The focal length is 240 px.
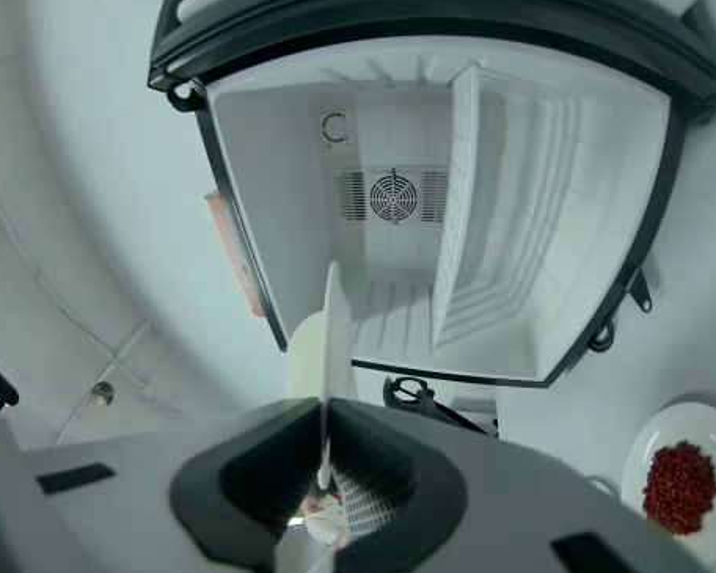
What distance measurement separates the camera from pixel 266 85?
6.93 inches

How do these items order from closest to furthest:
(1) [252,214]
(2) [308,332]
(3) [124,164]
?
(2) [308,332]
(1) [252,214]
(3) [124,164]

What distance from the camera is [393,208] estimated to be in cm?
40.9

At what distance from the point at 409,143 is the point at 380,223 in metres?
0.150

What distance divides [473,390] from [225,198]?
1554mm

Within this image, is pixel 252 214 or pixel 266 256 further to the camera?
pixel 266 256

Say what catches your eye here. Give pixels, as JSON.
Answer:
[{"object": "plate", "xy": [330, 338]}]

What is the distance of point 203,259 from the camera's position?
934 mm

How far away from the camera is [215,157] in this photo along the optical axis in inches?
8.01

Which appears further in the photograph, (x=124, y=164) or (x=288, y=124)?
(x=124, y=164)

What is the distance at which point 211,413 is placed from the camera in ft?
7.826

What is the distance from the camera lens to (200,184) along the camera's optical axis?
68.7cm

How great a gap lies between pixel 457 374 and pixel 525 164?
346mm

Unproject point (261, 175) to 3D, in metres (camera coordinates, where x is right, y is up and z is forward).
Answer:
(-0.115, 0.137, 0.257)

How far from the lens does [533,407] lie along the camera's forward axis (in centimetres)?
40.4

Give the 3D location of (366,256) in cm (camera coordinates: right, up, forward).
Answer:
(1.9, 6.3, 49.7)

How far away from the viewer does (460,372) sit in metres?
0.334

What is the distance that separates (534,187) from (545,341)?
0.245 m
